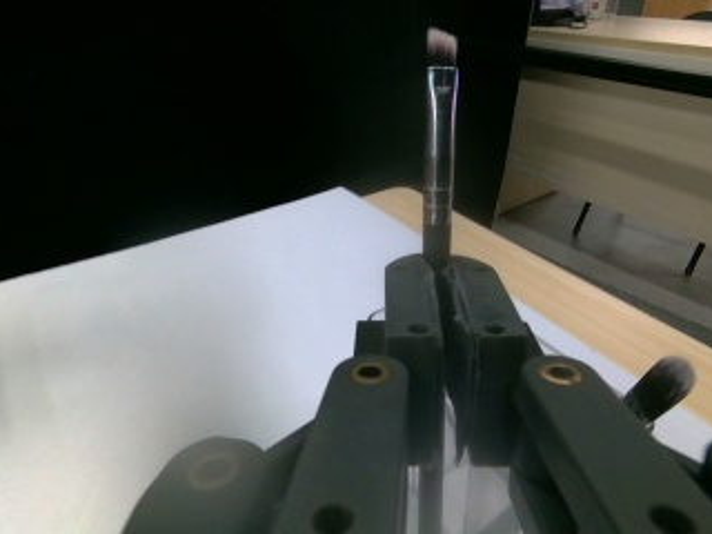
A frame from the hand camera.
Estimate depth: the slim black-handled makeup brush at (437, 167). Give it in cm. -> 10.5 centimetres
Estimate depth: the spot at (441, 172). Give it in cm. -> 10.5 centimetres
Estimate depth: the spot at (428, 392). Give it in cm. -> 7.7 centimetres
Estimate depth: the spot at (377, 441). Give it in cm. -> 5.7 centimetres
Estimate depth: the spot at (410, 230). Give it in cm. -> 53.5 centimetres
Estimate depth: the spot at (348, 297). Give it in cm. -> 43.7 centimetres
